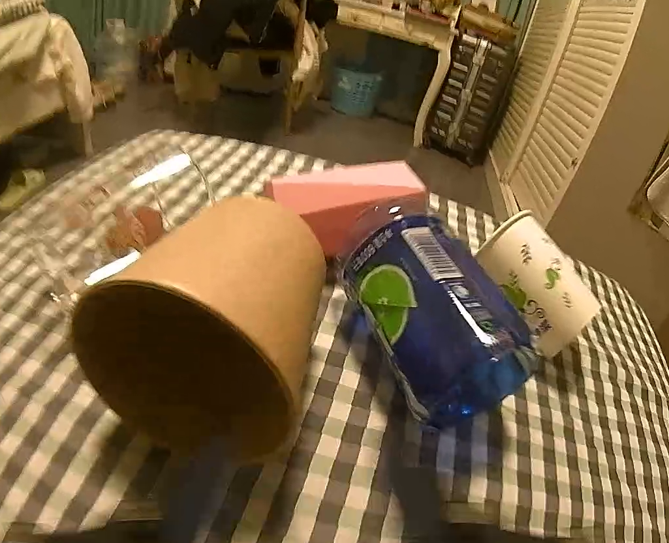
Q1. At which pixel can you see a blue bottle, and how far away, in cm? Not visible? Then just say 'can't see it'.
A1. (442, 311), 16.0 cm

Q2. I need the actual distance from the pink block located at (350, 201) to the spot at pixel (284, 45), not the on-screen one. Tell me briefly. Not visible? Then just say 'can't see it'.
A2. It's about 157.9 cm.

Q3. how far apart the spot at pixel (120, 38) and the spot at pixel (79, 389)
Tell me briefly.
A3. ~257.8 cm

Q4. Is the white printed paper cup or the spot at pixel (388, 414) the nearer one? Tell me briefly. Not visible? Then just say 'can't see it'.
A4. It looks like the spot at pixel (388, 414) is nearer.

